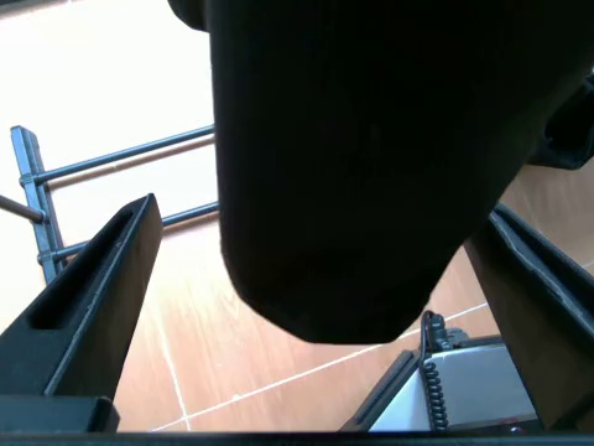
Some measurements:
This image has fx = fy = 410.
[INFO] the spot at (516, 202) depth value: 99 cm
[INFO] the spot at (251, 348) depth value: 87 cm
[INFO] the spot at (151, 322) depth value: 87 cm
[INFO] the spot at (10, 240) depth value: 85 cm
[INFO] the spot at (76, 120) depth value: 90 cm
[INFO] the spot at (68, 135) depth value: 90 cm
